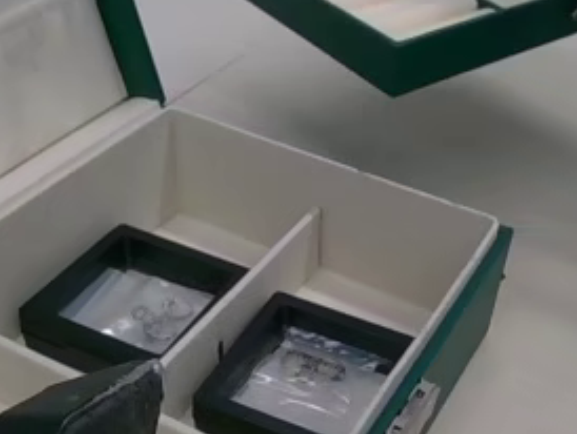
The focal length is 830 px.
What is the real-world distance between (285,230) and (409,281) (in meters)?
0.06

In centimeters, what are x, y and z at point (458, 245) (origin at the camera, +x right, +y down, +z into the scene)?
(6.9, 1.1, 33.5)

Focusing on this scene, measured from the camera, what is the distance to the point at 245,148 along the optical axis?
374 mm

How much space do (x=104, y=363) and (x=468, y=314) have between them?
139 millimetres

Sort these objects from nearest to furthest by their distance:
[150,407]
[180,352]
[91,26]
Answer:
[150,407], [180,352], [91,26]

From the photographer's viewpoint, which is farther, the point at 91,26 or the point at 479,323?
the point at 91,26

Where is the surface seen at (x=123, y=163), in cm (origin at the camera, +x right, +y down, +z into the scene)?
(-7.0, -2.2, 36.8)

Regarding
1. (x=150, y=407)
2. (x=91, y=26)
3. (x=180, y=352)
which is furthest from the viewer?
(x=91, y=26)

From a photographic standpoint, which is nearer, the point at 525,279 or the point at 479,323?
the point at 479,323

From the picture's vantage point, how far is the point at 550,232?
1.381ft

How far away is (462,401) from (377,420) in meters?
0.09

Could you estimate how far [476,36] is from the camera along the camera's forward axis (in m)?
0.38

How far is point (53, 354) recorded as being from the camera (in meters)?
0.33

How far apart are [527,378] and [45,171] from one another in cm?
21.4

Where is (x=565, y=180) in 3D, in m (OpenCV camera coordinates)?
(0.158, -0.021, 0.464)

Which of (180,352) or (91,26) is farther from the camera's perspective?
(91,26)

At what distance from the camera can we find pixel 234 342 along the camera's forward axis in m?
0.32

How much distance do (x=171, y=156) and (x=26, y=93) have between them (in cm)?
7.0

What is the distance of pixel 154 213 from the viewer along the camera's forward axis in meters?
0.40

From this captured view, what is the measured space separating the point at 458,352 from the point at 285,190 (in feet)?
0.37

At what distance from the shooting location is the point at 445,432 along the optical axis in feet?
1.03

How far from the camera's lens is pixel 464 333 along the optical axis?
30.4 centimetres

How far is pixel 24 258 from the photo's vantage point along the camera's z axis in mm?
330
